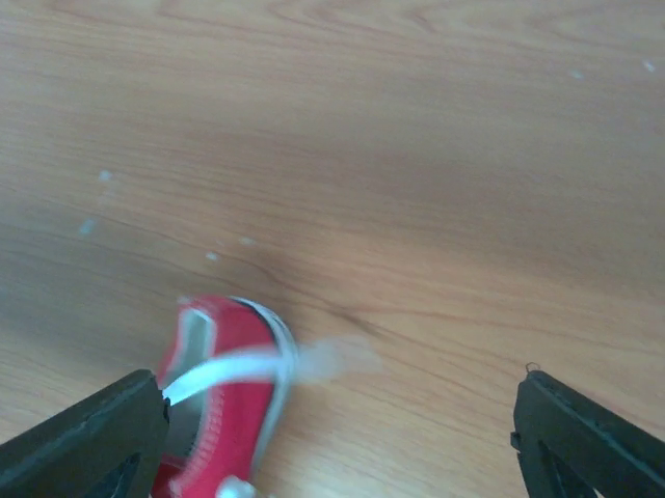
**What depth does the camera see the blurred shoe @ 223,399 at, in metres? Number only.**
0.17

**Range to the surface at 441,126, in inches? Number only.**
9

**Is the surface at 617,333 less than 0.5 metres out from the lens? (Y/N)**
Y

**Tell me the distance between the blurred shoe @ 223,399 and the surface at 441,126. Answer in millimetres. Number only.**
186

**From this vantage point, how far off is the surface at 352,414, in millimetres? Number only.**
217

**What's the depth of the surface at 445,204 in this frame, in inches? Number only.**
9

